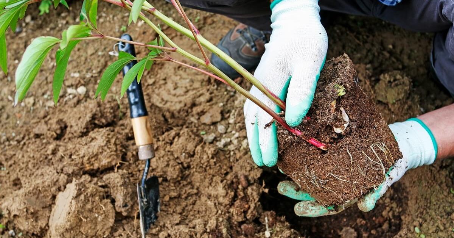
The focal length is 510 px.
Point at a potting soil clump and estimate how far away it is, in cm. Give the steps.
Position in the image: (342, 137)
Edges: (331, 204), (347, 55)
Size in the image = sqrt((347 - 331)^2 + (204 - 55)^2) = 150 px
Real size: about 17.3 cm
Distance = focal length * real size / size in the image = 510 * 17.3 / 150 = 58.8 cm
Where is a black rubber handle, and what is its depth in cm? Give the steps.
Position in the image: (135, 85)
Edges: (124, 33), (139, 116)
Size in the image = sqrt((139 - 124)^2 + (116 - 33)^2) = 84 px
Real size: about 11.8 cm
Distance = focal length * real size / size in the image = 510 * 11.8 / 84 = 71.6 cm
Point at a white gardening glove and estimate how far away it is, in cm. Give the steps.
Position in the image: (412, 158)
Edges: (295, 212), (434, 137)
Size in the image = sqrt((434 - 295)^2 + (212 - 137)^2) = 158 px
Real size: about 20.4 cm
Distance = focal length * real size / size in the image = 510 * 20.4 / 158 = 65.8 cm
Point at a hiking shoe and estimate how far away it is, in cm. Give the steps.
Position in the image: (241, 49)
Edges: (217, 68), (270, 31)
Size in the image = sqrt((270 - 217)^2 + (68 - 31)^2) = 65 px
Real size: about 11.1 cm
Distance = focal length * real size / size in the image = 510 * 11.1 / 65 = 87.1 cm
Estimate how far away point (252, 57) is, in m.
0.88
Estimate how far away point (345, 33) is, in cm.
85.6
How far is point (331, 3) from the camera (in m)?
0.74
